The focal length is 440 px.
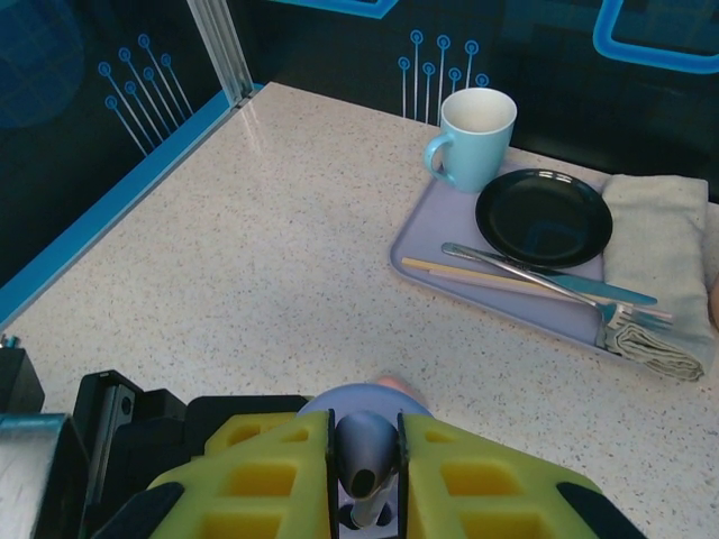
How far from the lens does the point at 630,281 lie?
1.482 feet

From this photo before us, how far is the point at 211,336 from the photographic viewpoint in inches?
19.12

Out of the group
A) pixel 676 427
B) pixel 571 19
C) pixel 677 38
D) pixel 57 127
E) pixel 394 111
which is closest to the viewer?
pixel 676 427

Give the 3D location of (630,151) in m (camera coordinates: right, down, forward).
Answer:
(0.329, -0.150, 0.532)

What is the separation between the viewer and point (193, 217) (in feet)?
1.939

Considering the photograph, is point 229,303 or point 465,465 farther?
point 229,303

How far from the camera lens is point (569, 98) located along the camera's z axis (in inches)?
20.56

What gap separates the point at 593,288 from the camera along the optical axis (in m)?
0.453

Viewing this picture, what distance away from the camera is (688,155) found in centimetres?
50.2

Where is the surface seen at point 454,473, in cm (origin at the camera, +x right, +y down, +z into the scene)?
(1.5, 3.2, 7.0)

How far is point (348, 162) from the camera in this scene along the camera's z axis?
620 mm

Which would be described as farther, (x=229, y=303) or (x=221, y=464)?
(x=229, y=303)

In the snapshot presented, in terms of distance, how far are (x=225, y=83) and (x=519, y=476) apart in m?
0.829

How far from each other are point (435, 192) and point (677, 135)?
278mm

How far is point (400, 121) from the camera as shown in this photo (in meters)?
0.660

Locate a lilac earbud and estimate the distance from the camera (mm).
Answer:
[365, 441], 82 mm

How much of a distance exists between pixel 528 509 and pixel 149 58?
2.472 feet

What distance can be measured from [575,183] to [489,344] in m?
0.232
